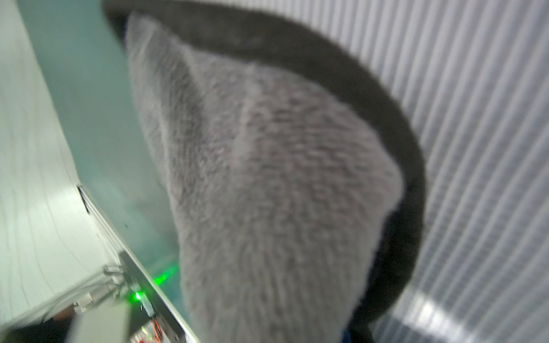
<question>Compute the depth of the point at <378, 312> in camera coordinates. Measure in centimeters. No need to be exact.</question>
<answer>Around 8 cm.</answer>
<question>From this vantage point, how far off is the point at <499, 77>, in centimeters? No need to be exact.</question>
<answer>The point at <499, 77> sits about 4 cm away.</answer>
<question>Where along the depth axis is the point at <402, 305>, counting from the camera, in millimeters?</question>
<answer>It's about 77 mm away.</answer>
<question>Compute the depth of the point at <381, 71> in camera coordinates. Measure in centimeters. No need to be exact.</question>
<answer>Close to 5 cm.</answer>
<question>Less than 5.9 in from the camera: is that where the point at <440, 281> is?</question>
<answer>Yes.</answer>
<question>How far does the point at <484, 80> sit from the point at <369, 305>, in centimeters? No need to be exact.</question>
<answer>The distance is about 8 cm.</answer>
